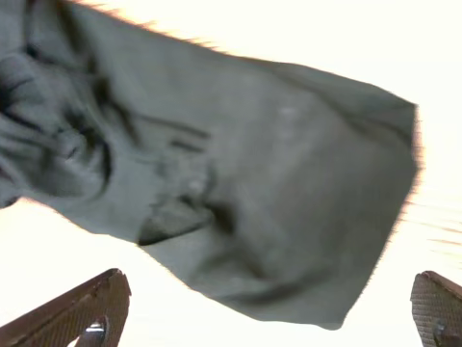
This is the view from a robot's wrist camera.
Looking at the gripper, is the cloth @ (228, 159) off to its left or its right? left
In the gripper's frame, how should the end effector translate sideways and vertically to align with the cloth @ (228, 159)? left: 34 mm, down: 24 mm
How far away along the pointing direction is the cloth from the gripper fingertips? 160 mm
